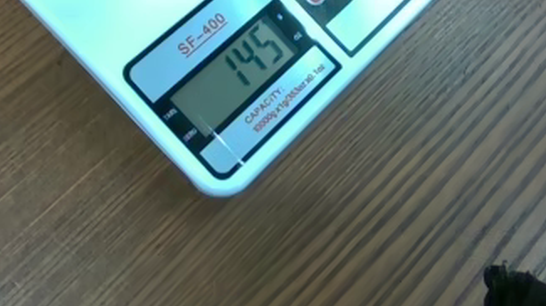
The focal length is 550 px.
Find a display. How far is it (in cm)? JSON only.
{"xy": [261, 51], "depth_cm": 21.3}
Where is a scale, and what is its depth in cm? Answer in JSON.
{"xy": [224, 0], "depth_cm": 21.4}
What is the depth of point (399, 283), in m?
0.21
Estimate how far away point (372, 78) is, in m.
0.24
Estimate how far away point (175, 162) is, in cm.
19.8
